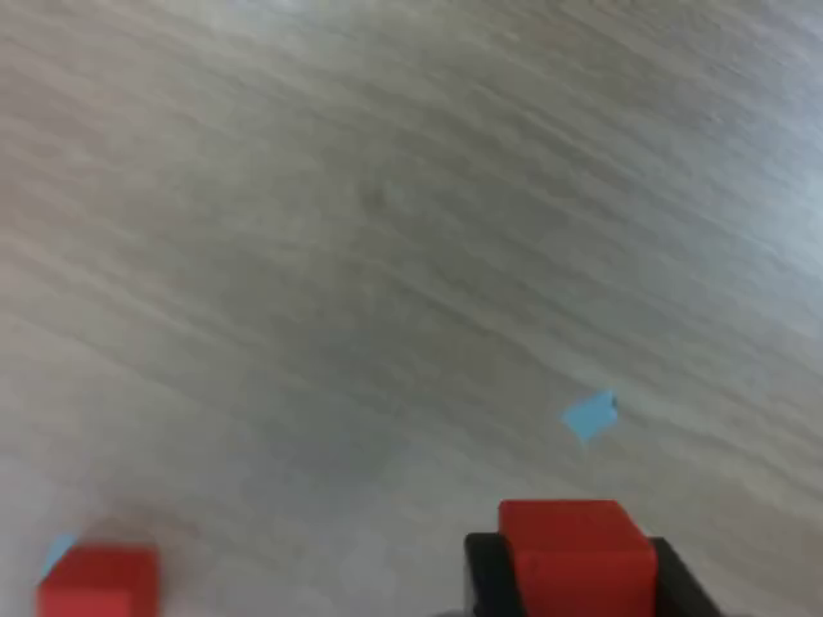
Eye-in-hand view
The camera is 8 in above the table.
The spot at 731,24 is 0 in above the table.
